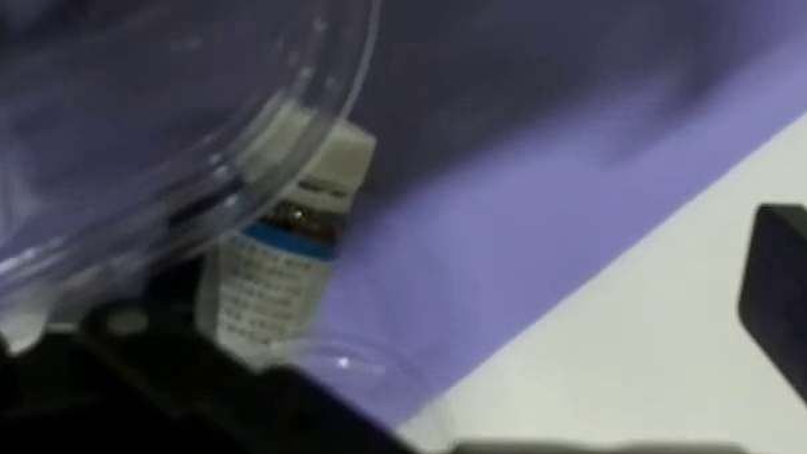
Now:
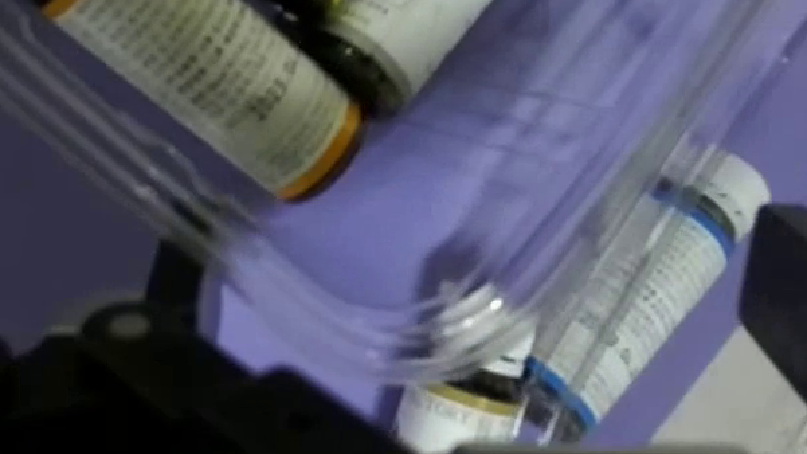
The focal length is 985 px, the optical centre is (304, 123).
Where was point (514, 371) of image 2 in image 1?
hidden
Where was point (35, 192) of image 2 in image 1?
out of view
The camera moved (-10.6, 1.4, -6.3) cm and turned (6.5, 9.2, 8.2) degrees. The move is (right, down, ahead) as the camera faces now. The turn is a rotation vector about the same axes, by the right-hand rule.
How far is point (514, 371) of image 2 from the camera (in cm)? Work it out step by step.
In image 1: hidden, so can't triangulate
Estimated depth ≈ 20.9 cm
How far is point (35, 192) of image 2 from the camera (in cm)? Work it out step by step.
In image 1: out of view, so can't triangulate
Estimated depth ≈ 18.0 cm
